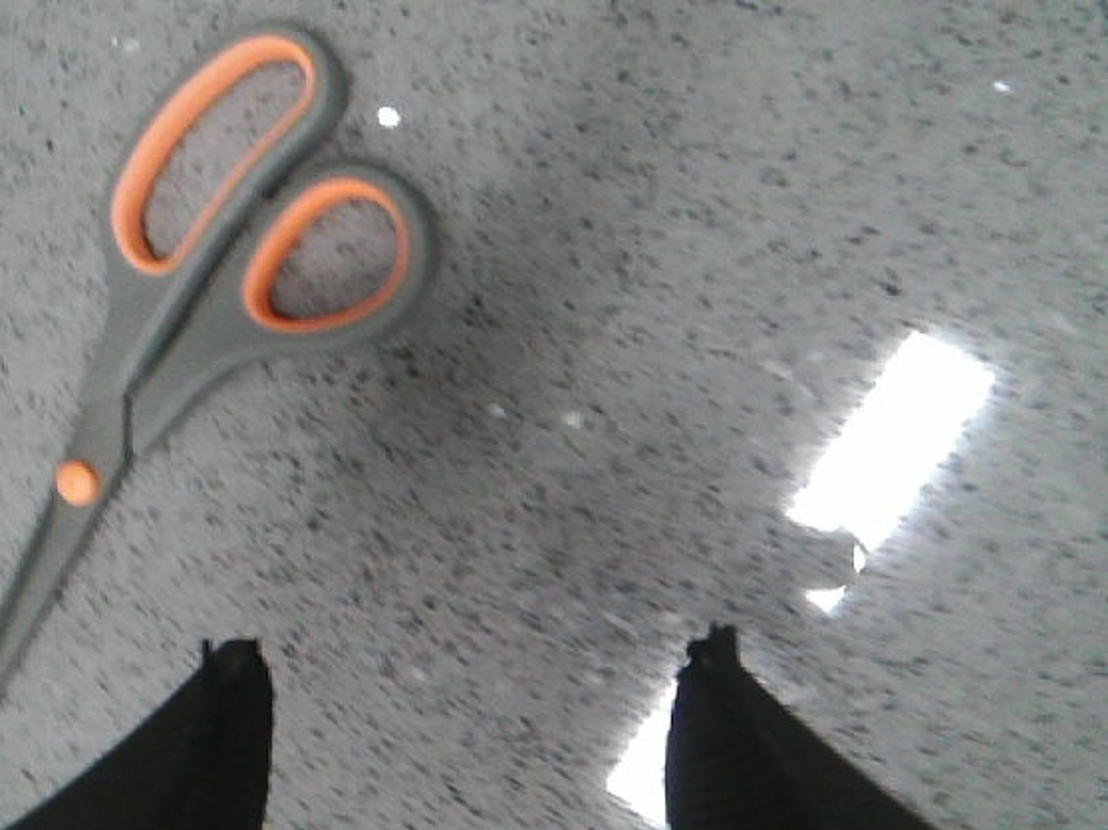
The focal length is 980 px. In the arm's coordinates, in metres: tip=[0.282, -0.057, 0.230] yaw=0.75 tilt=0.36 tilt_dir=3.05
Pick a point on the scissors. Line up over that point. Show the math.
Scissors: at (191, 316)
Going straight down, the gripper lands at: (580, 536)
Error right in the image: about -0.095 m
Error up in the image: about 0.048 m
Image right, in the arm's axes = (cos(yaw), sin(yaw)) = (cos(0.75), sin(0.75)) = (0.732, 0.682)
Image up, in the arm's axes = (-sin(yaw), cos(yaw)) = (-0.682, 0.732)
Move = error right * image right + error up * image up = -0.095 * (0.732, 0.682) + 0.048 * (-0.682, 0.732) = (-0.102, -0.030) m
Goal = tip + move = (0.282, -0.057) + (-0.102, -0.030) = (0.180, -0.087) m
Length of the move = sqrt((-0.102)^2 + (-0.030)^2) = 0.106 m
Lined up already (within 0.02 m)? 0.106 >= 0.02, so no
